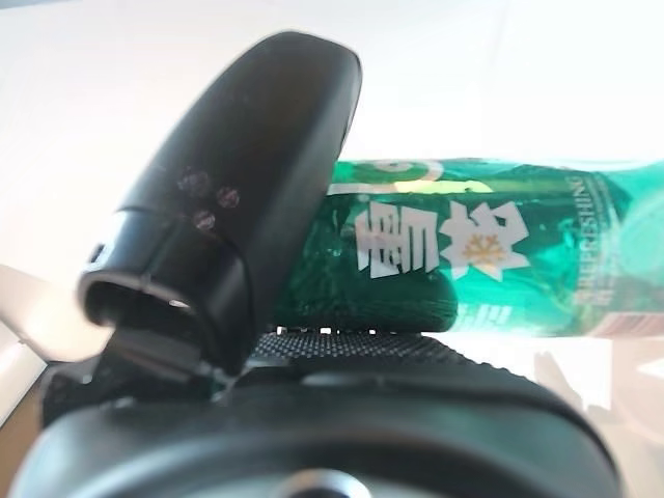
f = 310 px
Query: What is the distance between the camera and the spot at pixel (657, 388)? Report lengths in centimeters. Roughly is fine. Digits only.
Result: 12
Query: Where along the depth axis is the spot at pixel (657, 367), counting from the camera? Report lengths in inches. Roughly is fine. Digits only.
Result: 5
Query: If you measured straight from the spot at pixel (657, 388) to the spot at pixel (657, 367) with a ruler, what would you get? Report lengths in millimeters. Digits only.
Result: 8
